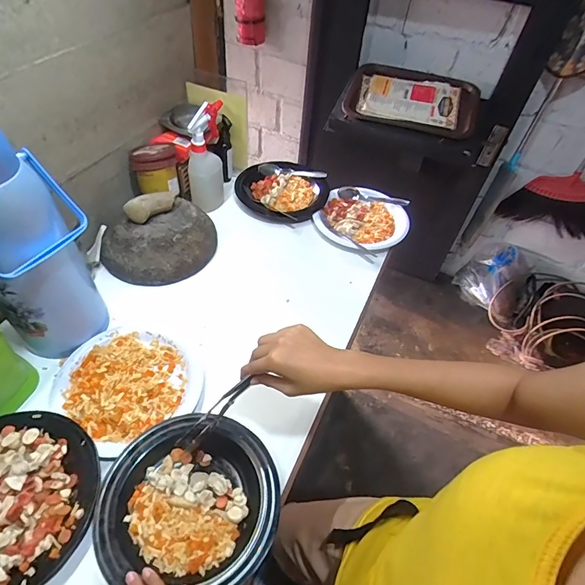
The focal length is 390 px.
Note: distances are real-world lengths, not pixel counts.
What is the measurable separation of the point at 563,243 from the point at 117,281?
1687mm

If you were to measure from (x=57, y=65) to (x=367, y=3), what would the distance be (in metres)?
1.090

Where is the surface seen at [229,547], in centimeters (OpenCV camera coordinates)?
(-7.8, 31.5, 48.6)

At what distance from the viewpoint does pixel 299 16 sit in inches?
58.09

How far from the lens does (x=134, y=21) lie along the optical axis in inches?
27.74

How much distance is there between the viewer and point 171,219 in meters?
0.800

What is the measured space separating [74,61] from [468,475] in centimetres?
78.0

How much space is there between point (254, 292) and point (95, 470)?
431 mm

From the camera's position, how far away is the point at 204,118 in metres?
0.783

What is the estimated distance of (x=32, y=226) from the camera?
0.507m

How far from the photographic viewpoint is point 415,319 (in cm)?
183.9

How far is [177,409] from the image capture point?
1.978 feet

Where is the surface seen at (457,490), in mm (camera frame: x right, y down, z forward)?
(118, 141, 282)

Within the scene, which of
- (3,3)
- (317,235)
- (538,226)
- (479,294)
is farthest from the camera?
(479,294)

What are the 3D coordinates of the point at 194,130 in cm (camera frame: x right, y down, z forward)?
(-19.5, -32.2, 78.5)

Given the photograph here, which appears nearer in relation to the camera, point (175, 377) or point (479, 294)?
point (175, 377)

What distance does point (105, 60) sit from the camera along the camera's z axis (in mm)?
691

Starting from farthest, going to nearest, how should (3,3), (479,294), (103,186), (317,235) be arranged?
(479,294) → (317,235) → (103,186) → (3,3)

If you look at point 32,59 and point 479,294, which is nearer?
point 32,59

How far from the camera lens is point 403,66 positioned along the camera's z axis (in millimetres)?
1418

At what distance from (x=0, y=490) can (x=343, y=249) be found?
69.6 cm

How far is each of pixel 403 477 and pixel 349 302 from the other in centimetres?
89.0

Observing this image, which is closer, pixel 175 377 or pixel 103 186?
pixel 175 377
